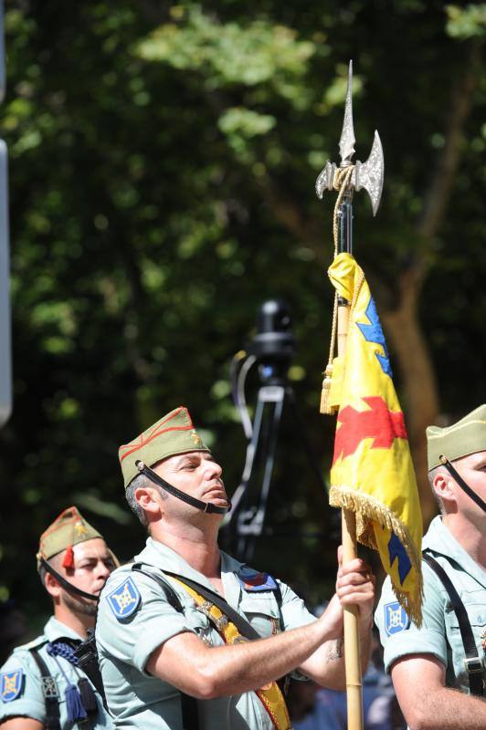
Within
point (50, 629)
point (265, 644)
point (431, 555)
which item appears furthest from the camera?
point (50, 629)

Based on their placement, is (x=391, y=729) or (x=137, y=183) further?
(x=137, y=183)

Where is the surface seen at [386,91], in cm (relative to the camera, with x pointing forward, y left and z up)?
(2177, -132, 252)

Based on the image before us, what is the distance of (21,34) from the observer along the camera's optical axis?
2322 cm

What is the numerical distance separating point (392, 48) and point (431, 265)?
4.66 metres

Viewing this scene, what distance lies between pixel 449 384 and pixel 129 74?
7705mm

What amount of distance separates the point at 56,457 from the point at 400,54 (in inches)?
366

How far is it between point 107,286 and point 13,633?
1877cm

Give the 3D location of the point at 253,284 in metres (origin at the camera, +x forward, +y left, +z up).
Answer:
(23.81, -0.11, 0.81)

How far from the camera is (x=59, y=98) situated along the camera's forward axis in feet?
79.6

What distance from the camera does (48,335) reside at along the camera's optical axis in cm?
2927

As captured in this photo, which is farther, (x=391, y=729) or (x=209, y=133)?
(x=209, y=133)

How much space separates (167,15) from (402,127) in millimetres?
2606

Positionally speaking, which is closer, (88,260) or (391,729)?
(391,729)

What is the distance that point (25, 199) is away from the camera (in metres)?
27.1

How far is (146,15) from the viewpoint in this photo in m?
21.3

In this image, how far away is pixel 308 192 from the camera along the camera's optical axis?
21.7 meters

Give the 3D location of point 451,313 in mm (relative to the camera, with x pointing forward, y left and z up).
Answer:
(27047, -2388, 590)

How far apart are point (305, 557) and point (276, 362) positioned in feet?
36.9

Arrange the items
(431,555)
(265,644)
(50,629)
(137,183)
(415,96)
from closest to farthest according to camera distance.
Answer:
(265,644) → (431,555) → (50,629) → (415,96) → (137,183)

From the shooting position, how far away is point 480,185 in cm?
2466

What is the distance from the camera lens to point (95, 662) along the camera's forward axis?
8.89 metres

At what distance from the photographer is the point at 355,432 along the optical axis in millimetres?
6766
